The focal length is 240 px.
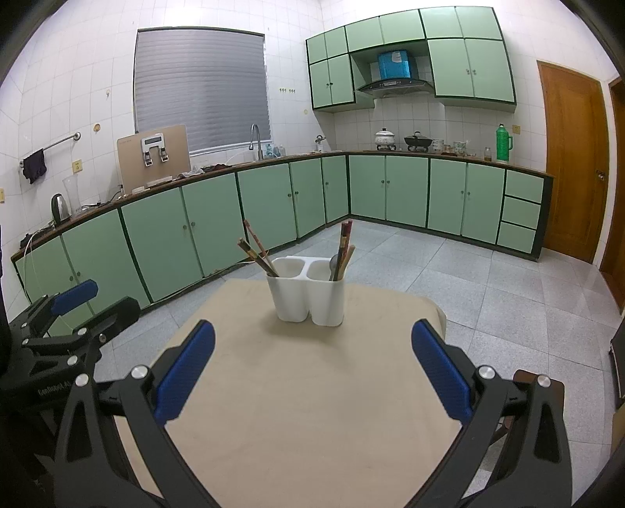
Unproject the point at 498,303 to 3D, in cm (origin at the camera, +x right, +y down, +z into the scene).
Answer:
(112.4, 28.7, 112.1)

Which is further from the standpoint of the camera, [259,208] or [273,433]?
[259,208]

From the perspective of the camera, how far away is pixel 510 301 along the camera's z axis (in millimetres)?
1107

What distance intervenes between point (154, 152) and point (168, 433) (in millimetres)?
1685

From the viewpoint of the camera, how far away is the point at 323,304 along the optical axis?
447 mm

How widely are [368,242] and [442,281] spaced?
817mm

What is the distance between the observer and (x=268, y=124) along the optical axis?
7.299ft

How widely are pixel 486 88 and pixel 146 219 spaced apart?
276.2 cm

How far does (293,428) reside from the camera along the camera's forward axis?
0.278 m

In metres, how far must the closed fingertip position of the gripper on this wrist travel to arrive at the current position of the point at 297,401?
0.270

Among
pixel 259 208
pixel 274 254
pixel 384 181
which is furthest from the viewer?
pixel 384 181

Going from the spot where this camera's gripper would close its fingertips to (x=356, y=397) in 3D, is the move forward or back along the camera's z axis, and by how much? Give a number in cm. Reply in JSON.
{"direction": "forward", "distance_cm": 19.1}

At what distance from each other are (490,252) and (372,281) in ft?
3.885

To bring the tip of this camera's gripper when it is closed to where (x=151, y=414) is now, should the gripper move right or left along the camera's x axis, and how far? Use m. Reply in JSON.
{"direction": "left", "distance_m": 0.052}

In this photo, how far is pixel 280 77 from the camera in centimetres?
212.4

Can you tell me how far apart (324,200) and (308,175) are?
1.120 feet

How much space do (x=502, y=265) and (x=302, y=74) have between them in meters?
2.928

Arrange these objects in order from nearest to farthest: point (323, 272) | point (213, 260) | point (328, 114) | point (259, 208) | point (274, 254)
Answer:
point (323, 272), point (213, 260), point (259, 208), point (274, 254), point (328, 114)

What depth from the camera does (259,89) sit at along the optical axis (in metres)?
2.010

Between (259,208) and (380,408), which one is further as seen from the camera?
(259,208)

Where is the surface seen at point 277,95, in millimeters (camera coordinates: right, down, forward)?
(-402, -1760, 2181)

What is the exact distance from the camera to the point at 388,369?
1.184 feet

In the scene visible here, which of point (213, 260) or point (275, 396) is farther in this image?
point (213, 260)

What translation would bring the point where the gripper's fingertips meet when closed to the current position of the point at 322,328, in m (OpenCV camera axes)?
(0.017, 0.110, 0.341)

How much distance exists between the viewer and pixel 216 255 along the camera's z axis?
165.0 centimetres

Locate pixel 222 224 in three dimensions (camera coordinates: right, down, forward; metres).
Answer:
(-0.658, -0.226, 1.622)

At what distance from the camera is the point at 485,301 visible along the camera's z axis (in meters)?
1.170
